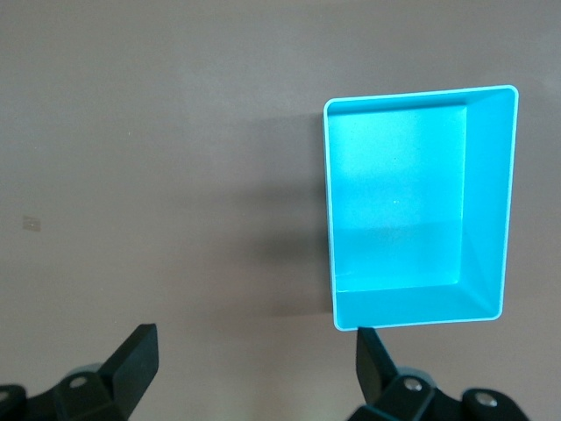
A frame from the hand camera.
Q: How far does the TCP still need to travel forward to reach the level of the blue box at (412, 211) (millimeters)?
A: 387 millimetres forward.
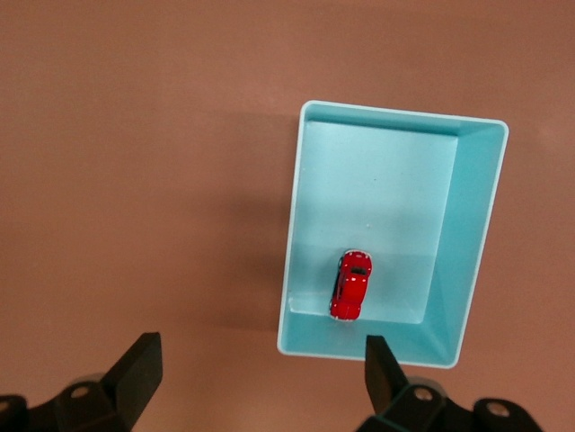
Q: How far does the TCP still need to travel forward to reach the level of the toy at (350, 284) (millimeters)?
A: 325 millimetres forward.
